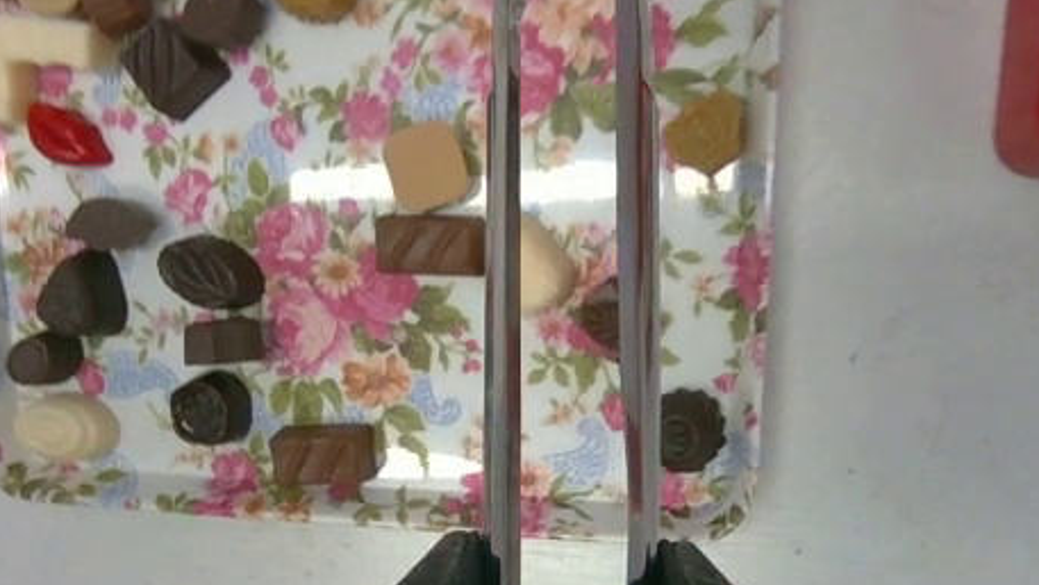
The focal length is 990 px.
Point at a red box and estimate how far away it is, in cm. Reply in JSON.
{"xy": [1037, 146], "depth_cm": 26.6}
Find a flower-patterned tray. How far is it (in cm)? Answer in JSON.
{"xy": [262, 174], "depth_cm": 34.6}
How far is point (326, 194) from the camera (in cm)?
34.4
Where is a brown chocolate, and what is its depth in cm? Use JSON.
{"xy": [321, 454], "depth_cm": 34.8}
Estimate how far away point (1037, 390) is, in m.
0.320
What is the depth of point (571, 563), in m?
0.359
